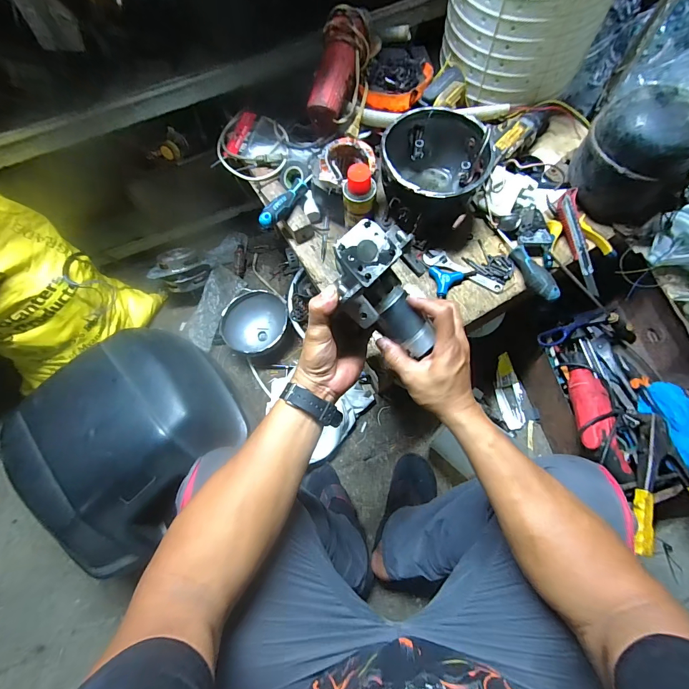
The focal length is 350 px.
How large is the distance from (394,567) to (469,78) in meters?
0.966

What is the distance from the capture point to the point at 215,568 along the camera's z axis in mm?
321

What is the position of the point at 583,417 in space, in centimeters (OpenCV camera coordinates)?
(46.9, 14.4, 68.0)

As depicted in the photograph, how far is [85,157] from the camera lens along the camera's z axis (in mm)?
732

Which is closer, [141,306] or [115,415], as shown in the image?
[115,415]

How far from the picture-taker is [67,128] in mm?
676

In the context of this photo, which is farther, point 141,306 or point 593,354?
point 141,306

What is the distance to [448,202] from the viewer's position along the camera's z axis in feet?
1.919

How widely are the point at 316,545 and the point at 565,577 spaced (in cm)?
28.5

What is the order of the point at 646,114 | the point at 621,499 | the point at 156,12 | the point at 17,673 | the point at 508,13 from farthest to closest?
the point at 17,673 > the point at 156,12 > the point at 508,13 > the point at 646,114 > the point at 621,499

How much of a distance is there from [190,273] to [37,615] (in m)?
0.848

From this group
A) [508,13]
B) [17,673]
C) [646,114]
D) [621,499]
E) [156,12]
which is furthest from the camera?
[17,673]

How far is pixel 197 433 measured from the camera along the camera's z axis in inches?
23.83

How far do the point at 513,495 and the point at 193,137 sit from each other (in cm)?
96.7

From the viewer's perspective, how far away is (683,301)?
71.9 cm

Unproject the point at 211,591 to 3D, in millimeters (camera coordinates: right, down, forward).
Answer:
(-120, 222, 312)

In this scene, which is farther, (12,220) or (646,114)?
(12,220)

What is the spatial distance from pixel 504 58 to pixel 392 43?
0.240 metres

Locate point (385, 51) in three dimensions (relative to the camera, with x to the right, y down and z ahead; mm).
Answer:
(84, -601, 713)

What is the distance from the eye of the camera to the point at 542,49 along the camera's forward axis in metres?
0.612

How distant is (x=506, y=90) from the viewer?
69.1 cm

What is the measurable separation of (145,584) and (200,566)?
4.6 cm

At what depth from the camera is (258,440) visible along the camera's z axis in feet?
1.248
